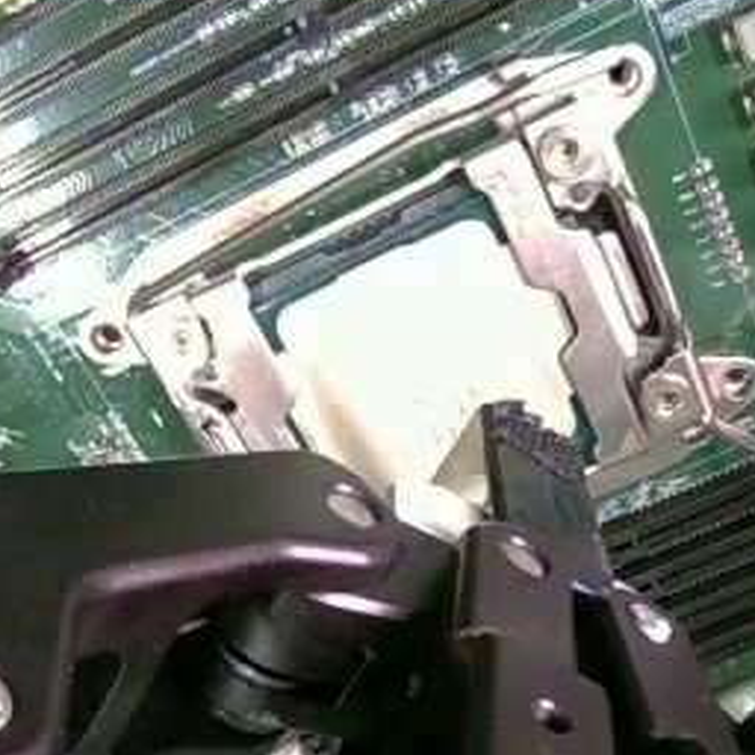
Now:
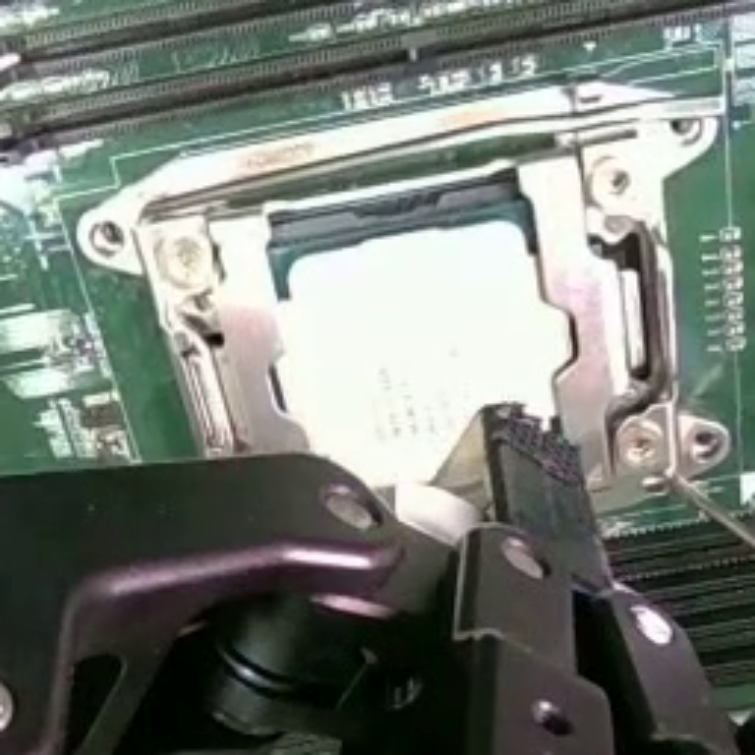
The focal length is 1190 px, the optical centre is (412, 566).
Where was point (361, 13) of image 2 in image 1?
[276, 63]
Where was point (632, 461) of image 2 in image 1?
[664, 418]
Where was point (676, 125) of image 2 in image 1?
[614, 77]
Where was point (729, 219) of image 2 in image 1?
[696, 153]
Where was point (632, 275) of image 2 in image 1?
[611, 236]
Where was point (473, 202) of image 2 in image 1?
[434, 209]
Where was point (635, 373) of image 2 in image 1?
[642, 330]
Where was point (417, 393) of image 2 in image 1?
[433, 405]
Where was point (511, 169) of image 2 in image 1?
[459, 168]
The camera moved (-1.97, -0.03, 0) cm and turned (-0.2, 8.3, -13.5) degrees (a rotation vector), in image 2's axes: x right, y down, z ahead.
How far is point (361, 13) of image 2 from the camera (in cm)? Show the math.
In image 1: (276, 63)
Lens distortion: small
Corrected for the turn = (276, 63) rotated by (0.2, -8.3, 13.5) degrees = (225, 9)
Disparity in x = 225 − 361 = -136 px
Pixels from centre = 225 − 412 = -187 px
Depth = (focal length × move right − pixels from centre × move ahead) ÷ disparity = (1190 × (-1.97) − (-187) × 0) ÷ (-136) = (-2344.3 − 0) ÷ (-136) = -2344.3 ÷ (-136) = 17.2 cm
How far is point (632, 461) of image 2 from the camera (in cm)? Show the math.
In image 1: (664, 418)
Lens distortion: small
Corrected for the turn = (664, 418) rotated by (0.2, -8.3, 13.5) degrees = (517, 459)
Disparity in x = 517 − 632 = -115 px
Pixels from centre = 517 − 412 = 105 px
Depth = (focal length × move right − pixels from centre × move ahead) ÷ disparity = (1190 × (-1.97) − 105 × 0) ÷ (-115) = (-2344.3 − 0) ÷ (-115) = -2344.3 ÷ (-115) = 20.4 cm
